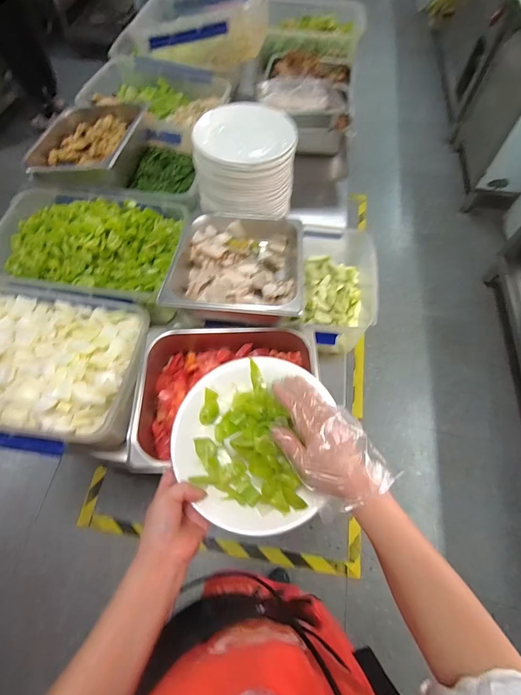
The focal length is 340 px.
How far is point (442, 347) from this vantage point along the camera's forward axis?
1.950 m

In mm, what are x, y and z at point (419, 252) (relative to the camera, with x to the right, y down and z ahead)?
(1164, -698, 2519)

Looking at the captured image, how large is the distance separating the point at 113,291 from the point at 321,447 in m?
0.630

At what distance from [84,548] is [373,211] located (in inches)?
106.00

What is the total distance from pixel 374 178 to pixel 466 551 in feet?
7.496

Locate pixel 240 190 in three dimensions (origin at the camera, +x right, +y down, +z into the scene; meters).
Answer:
(-0.048, -0.376, 0.822)

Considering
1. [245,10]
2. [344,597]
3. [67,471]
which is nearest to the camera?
[245,10]

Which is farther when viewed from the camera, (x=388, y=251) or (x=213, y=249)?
(x=388, y=251)

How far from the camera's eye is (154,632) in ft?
1.202

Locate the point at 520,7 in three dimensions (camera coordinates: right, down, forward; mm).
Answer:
(1374, -1795, 1815)

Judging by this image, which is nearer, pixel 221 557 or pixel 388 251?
pixel 221 557

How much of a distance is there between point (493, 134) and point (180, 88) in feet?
6.325

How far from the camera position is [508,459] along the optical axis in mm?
1508

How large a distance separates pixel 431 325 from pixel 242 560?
5.151 feet

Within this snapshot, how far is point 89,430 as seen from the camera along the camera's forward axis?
0.640 m

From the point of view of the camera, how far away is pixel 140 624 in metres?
0.363

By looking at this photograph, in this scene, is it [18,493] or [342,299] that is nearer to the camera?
[342,299]

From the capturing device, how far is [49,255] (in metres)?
0.835

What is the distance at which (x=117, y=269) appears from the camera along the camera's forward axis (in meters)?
0.832

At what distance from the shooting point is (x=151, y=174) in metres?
1.005

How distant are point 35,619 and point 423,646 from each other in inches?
73.39

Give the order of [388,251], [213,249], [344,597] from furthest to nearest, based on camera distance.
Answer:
[388,251] > [344,597] > [213,249]

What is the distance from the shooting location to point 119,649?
350mm
